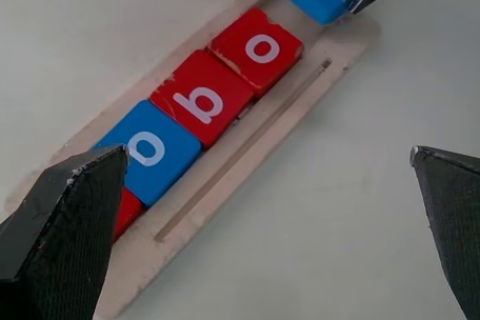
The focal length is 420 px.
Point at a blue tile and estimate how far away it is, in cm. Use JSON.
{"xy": [164, 148], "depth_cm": 15.4}
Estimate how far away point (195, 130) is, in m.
0.158
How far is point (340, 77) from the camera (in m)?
0.181
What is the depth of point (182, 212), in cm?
15.0
